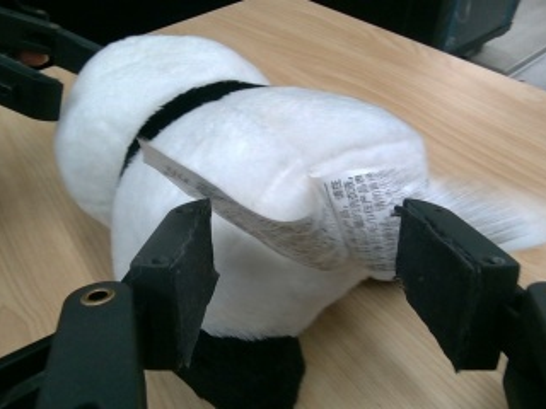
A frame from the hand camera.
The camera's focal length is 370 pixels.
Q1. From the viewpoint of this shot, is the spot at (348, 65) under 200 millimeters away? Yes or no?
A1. No

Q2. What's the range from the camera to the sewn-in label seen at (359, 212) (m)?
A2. 0.127 meters, roughly.

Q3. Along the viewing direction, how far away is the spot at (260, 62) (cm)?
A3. Roughly 42.6 centimeters.

